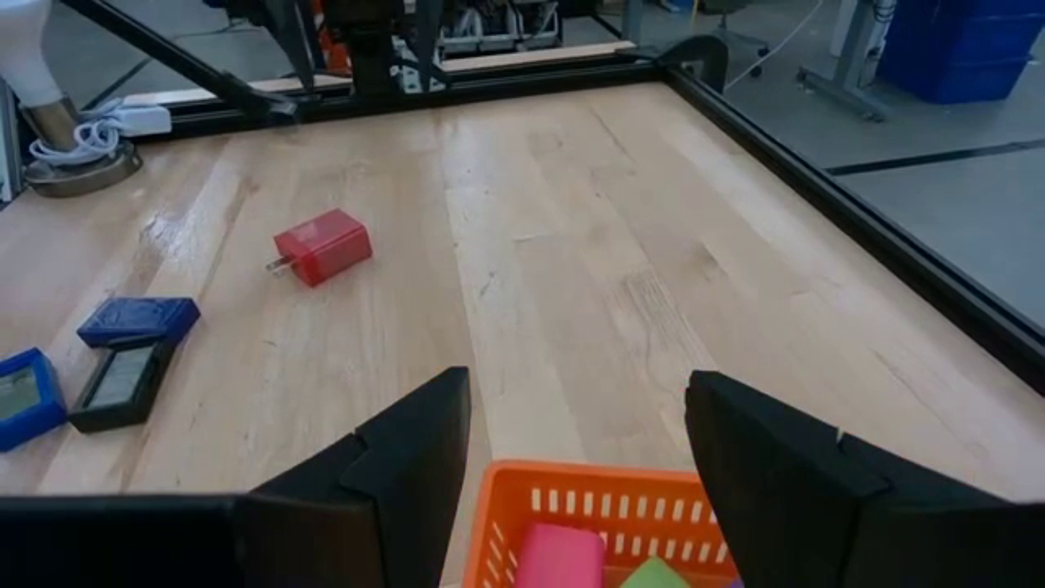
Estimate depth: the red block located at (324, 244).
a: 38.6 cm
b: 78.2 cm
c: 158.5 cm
a
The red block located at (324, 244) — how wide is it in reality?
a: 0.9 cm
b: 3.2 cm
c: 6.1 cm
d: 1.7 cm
c
